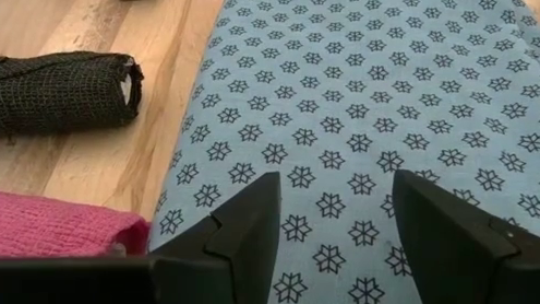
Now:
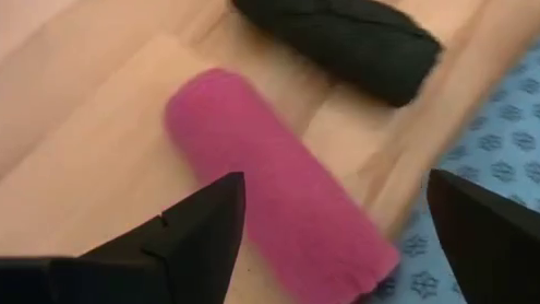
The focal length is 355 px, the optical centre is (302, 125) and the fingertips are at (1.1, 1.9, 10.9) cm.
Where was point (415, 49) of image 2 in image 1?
[92, 65]
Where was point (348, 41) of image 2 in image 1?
[25, 90]
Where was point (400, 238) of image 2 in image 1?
[156, 221]
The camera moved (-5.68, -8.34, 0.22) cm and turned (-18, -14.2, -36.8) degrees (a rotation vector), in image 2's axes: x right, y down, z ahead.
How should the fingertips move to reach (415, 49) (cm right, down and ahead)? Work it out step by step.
Same point in image 1: (92, 65)
Lens distortion: small
With the camera's turn undone = (92, 65) rotated by (18, 14.2, 36.8) degrees = (285, -141)
Disparity in y = -141 - 49 = -190 px
Pixels from centre = -141 - 125 = -266 px
Depth = (focal length × move down - pixels from centre × move ahead) / disparity = (355 × (-8.34) - (-266) × 0.22) / (-190) = (-2960.7 - (-58.52)) / (-190) = -2902.18 / (-190) = 15.3 cm
Right of the camera = (x - centre x) × depth / focal length = (415 - 302) × 15.3 / 355 = 4.9 cm
Down from the camera = (y - centre y) × depth / focal length = (49 - 125) × 15.3 / 355 = -3.3 cm
From the fingertips = (right, down, depth) - fingertips = (4.9, -3.3, 15.3) - (1.1, 1.9, 10.9) = (3.8, -5.2, 4.4) cm
Between the fingers? no
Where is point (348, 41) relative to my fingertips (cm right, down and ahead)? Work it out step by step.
Same point in image 1: (25, 90)
Lens distortion: small
With the camera's turn undone = (25, 90) rotated by (18, 14.2, 36.8) degrees = (220, -151)
Disparity in y = -151 - 41 = -192 px
Pixels from centre = -151 - 125 = -276 px
Depth = (focal length × move down - pixels from centre × move ahead) / disparity = (355 × (-8.34) - (-276) × 0.22) / (-192) = (-2960.7 - (-60.72)) / (-192) = -2899.98 / (-192) = 15.1 cm
Right of the camera = (x - centre x) × depth / focal length = (348 - 302) × 15.1 / 355 = 2.0 cm
Down from the camera = (y - centre y) × depth / focal length = (41 - 125) × 15.1 / 355 = -3.6 cm
From the fingertips = (right, down, depth) - fingertips = (2.0, -3.6, 15.1) - (1.1, 1.9, 10.9) = (0.9, -5.5, 4.2) cm
Between the fingers? no
